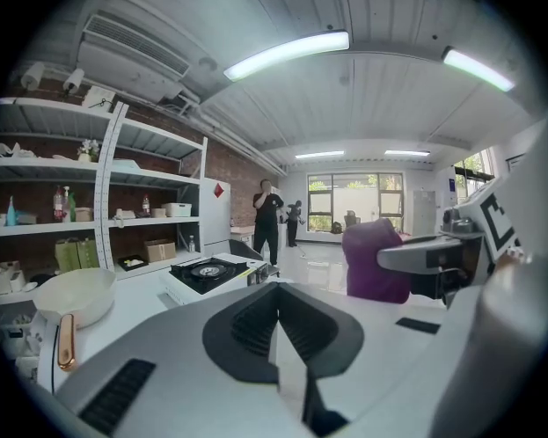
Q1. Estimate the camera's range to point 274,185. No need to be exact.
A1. about 5.0 metres

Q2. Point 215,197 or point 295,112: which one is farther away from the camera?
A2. point 295,112

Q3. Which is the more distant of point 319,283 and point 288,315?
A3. point 319,283

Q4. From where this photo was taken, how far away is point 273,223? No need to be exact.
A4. about 2.2 metres

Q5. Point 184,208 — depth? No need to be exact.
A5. about 1.3 metres

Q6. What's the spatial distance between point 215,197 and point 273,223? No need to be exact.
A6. about 1.0 metres

